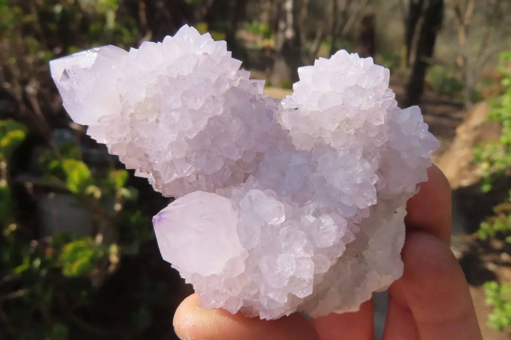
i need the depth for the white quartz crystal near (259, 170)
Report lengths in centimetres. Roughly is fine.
13 cm

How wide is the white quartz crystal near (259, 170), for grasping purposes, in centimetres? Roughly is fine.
9 cm

